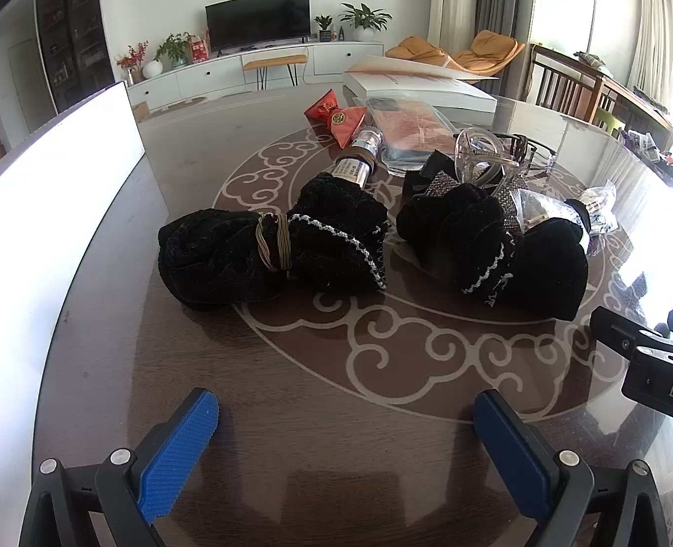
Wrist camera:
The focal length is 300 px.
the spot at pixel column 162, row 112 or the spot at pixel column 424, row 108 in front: the spot at pixel column 424, row 108
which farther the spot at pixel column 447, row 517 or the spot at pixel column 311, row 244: the spot at pixel column 311, row 244
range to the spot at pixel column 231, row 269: 4.9 inches
